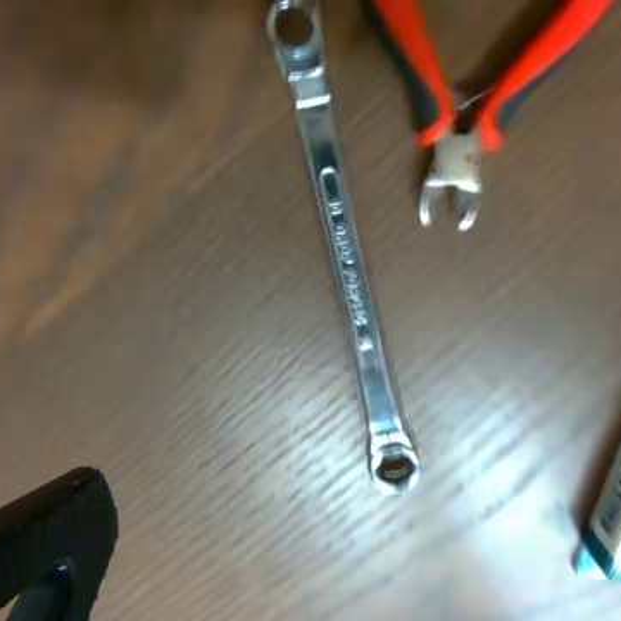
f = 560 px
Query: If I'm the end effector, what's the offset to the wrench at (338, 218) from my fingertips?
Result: 0.4 inches to the left / 0.9 inches up / 4.2 inches forward.
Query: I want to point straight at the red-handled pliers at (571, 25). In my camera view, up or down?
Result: Up.
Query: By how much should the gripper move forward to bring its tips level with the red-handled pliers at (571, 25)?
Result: 4.2 inches.
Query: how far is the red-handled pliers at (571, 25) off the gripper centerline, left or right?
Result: 2.3 inches to the right.
